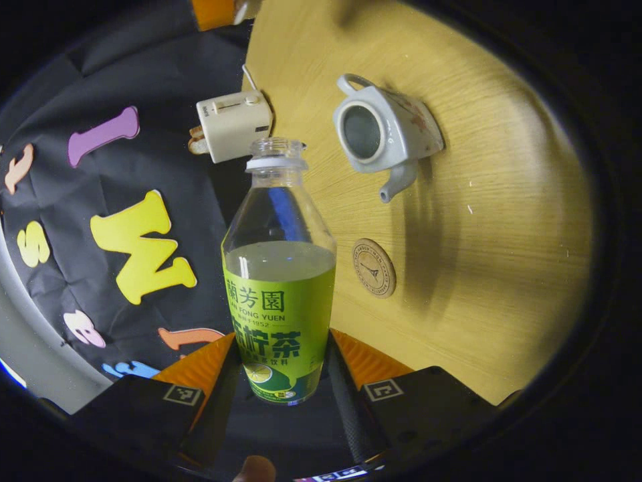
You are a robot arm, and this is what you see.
what is distance between the spot at pixel x=431, y=336 and the spot at pixel x=313, y=217
Measure in centimeters.
Answer: Roughly 26.2 cm
Out of the spot at pixel x=431, y=336 and the spot at pixel x=313, y=217, which one is the farther away?
Answer: The spot at pixel x=431, y=336
Okay, the spot at pixel x=114, y=226 versus the spot at pixel x=423, y=294: which one's closer to the camera?
Answer: The spot at pixel x=423, y=294
What's the camera's distance to the spot at pixel x=116, y=258 (centimeters)?
Answer: Roughly 42.1 cm
The spot at pixel x=177, y=104 and the spot at pixel x=263, y=407: which is further from the camera?
Answer: The spot at pixel x=263, y=407
If I drew a straight line from the spot at pixel x=177, y=104 to the spot at pixel x=114, y=226, how long would it be (centimeters)?
Answer: Roughly 48.1 cm
